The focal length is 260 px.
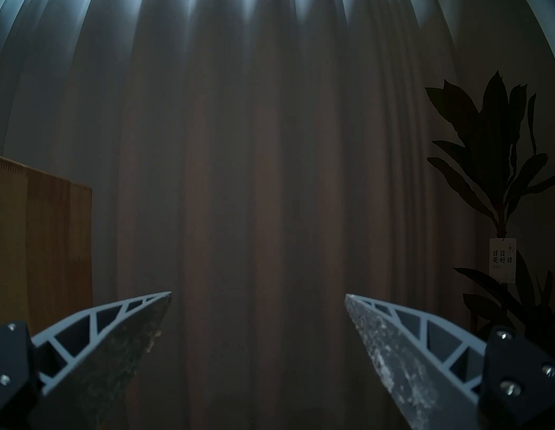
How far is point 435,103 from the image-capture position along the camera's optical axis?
2.405 feet

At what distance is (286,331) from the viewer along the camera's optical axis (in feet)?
2.689

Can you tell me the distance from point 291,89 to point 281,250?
568 millimetres

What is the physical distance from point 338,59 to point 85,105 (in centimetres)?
95.5

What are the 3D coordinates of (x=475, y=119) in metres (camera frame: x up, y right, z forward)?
(0.285, 0.590, 0.705)

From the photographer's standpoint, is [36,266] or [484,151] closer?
[36,266]

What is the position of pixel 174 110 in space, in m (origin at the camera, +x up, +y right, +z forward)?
(0.365, -0.354, 0.856)

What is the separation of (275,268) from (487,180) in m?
0.705

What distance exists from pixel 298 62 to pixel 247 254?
72.7 cm

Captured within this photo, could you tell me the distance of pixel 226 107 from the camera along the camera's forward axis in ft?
2.857

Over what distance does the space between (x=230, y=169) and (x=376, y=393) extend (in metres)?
0.935

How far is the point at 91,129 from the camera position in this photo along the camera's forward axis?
0.810m

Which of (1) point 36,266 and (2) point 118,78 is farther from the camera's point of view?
(2) point 118,78

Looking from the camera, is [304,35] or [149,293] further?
[304,35]

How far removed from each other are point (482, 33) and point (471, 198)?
84.0cm

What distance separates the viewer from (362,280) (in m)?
0.875

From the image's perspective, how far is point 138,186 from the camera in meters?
0.809

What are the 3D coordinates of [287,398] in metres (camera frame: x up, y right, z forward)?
(-0.612, 0.040, 0.795)

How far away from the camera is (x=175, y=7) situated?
0.906m

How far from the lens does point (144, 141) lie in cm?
82.7

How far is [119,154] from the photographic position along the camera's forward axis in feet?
2.667

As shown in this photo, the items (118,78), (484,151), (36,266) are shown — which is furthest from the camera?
(118,78)

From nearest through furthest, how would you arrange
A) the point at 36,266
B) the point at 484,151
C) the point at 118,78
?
the point at 36,266
the point at 484,151
the point at 118,78
